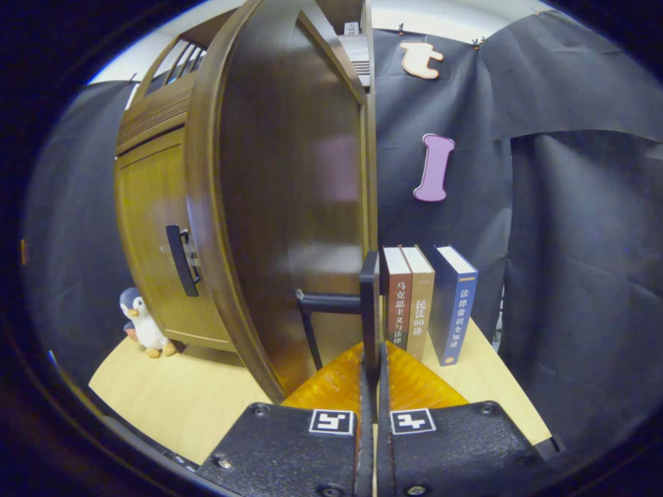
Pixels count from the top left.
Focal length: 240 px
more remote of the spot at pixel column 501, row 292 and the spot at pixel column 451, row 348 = the spot at pixel column 501, row 292
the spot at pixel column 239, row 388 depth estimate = 43 centimetres
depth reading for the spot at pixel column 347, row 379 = 10 centimetres
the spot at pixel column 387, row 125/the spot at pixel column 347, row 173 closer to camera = the spot at pixel column 347, row 173
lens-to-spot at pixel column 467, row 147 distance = 76 centimetres
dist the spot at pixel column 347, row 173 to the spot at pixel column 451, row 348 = 46 centimetres
